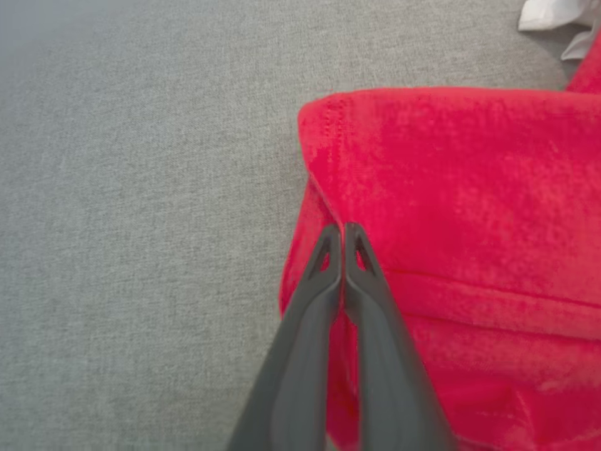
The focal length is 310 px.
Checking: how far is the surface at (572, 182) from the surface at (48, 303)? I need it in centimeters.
Approximately 22.1 cm

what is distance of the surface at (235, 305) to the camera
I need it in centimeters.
Approximately 13.0 cm

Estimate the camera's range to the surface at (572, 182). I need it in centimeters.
Approximately 8.5 cm

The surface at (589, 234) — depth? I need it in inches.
Approximately 3.2 in

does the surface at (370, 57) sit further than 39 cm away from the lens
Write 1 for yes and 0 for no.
0

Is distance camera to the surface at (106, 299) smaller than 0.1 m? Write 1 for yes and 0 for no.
0

